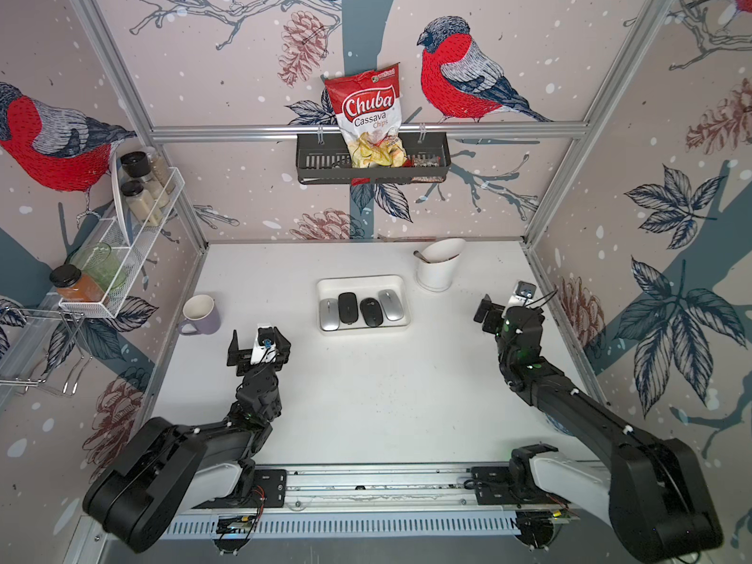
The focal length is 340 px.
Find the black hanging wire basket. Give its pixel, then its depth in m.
(322, 159), 0.950 m
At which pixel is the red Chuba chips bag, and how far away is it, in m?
(374, 140), 0.867 m
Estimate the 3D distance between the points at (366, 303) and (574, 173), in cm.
73.3
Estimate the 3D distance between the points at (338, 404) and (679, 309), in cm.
77.3
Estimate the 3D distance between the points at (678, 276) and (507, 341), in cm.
39.5
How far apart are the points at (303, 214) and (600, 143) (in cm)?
89.8
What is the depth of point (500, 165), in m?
1.082
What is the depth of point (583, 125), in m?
0.940
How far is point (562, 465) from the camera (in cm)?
58.4
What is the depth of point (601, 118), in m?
0.902
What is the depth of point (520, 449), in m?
0.678
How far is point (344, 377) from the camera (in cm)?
90.3
